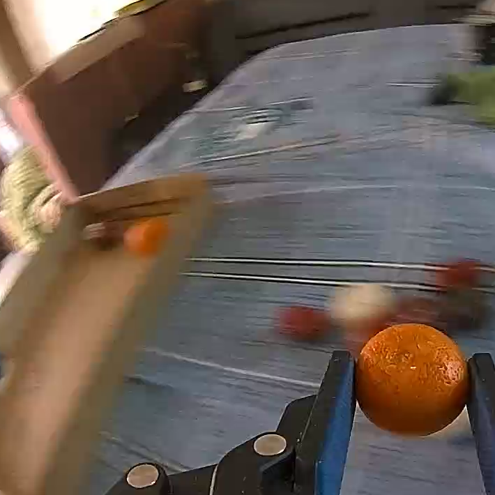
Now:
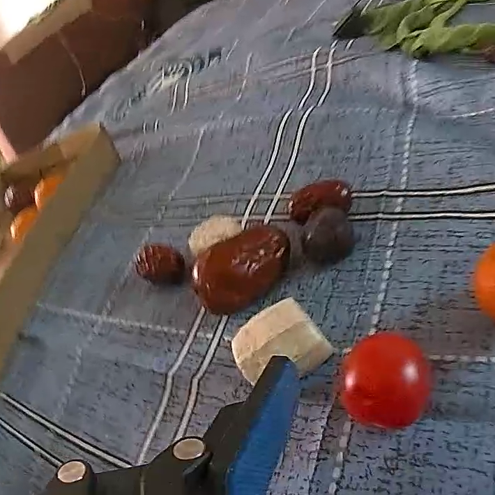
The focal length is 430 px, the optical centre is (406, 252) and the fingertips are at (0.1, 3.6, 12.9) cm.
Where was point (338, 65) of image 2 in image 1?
[439, 137]
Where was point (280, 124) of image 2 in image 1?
[396, 194]
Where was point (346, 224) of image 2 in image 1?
[487, 299]
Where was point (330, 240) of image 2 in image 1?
[478, 313]
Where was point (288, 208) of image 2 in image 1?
[424, 279]
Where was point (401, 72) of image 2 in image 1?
out of view
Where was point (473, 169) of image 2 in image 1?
out of view
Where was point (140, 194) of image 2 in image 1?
[252, 248]
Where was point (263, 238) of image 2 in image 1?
[411, 308]
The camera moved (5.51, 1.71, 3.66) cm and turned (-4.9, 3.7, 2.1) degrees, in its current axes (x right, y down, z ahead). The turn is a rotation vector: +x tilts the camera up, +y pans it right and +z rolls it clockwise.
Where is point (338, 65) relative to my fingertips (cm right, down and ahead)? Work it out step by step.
Match in image 1: (439, 137)
Lens distortion: too large to triangulate
Depth by eye ≈ 30.7 cm
Right of the camera ≈ -5.3 cm
Down from the camera ≈ -14.4 cm
Offset = (right, down, depth) − fingertips = (-5.3, -14.4, 30.7) − (0.1, 3.6, 12.9) = (-5.4, -18.0, 17.8) cm
Would closing now pinch that exact spot? no
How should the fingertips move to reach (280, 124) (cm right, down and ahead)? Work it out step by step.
Match in image 1: (396, 194)
Lens distortion: too large to triangulate
Depth by eye ≈ 26.9 cm
Right of the camera ≈ -8.4 cm
Down from the camera ≈ -8.5 cm
Offset = (right, down, depth) − fingertips = (-8.4, -8.5, 26.9) − (0.1, 3.6, 12.9) = (-8.5, -12.1, 14.0) cm
Would closing now pinch that exact spot? no
